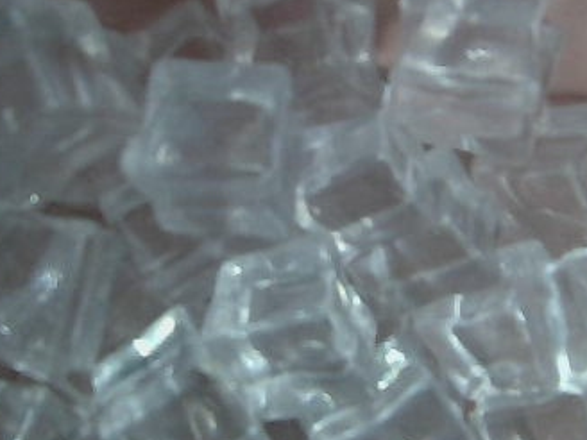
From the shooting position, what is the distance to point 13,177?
0.364ft

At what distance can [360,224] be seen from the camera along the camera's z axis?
5.59 inches

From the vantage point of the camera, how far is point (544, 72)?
133 millimetres

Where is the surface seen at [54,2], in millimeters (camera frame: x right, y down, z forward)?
(-32, -29, 108)

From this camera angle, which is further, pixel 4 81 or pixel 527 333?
pixel 527 333

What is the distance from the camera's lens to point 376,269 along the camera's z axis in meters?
0.147

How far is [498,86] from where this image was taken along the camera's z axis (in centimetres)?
13.1

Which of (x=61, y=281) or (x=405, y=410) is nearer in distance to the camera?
(x=61, y=281)

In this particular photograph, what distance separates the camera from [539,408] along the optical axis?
0.159 metres

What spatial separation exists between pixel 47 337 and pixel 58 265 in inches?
0.46

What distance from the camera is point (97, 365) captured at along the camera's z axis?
13.6 centimetres

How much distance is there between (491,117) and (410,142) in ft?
0.044

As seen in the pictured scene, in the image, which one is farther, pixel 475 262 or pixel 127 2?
pixel 475 262

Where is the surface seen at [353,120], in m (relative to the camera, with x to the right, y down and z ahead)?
(0.010, -0.016, 0.135)

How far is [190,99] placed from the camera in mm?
120

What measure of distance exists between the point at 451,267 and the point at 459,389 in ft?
0.075

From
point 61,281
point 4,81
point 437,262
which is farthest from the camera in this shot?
point 437,262

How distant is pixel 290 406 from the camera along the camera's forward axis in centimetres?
14.5

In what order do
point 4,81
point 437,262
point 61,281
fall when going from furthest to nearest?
point 437,262 → point 61,281 → point 4,81

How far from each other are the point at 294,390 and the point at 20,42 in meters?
0.074

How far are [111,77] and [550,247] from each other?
88mm

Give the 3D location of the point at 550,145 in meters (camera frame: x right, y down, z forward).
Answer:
(0.047, -0.014, 0.152)
